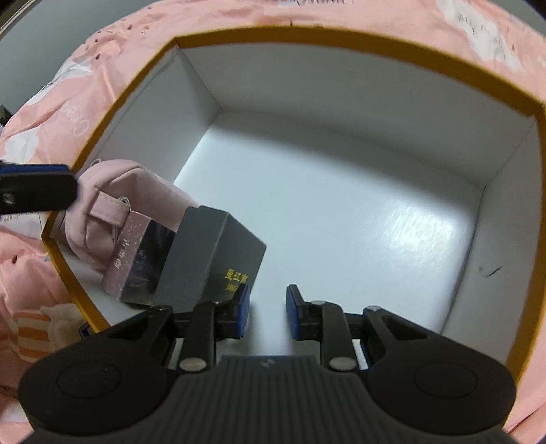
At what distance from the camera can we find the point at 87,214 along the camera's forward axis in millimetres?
133

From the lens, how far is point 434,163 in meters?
0.18

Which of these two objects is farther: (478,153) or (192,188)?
(192,188)

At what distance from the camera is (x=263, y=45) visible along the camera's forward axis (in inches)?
6.14

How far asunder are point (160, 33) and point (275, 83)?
0.929ft

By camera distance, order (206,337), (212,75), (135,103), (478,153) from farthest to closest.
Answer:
(212,75) → (135,103) → (478,153) → (206,337)

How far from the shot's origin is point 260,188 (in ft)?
0.76

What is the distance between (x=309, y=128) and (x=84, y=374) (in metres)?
0.25

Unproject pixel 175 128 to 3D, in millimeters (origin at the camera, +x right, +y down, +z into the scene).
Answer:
(-97, -106, 239)

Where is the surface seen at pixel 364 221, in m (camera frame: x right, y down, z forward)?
(0.076, -0.007, 0.194)

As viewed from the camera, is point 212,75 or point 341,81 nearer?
point 341,81

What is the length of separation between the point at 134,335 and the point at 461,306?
18.9 centimetres

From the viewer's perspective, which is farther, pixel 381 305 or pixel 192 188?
pixel 192 188

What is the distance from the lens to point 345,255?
19.1 centimetres

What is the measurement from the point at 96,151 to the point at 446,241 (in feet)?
0.96

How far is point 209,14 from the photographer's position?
0.31m

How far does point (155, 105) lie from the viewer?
205 mm

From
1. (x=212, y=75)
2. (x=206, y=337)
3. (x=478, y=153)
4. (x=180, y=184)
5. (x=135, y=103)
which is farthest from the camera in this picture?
(x=180, y=184)

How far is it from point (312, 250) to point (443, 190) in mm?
125

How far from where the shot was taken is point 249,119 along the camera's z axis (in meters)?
0.26

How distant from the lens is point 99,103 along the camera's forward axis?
240 mm

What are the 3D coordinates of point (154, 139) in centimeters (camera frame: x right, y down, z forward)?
(-11.1, -8.8, 22.1)

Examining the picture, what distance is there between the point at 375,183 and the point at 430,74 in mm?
105
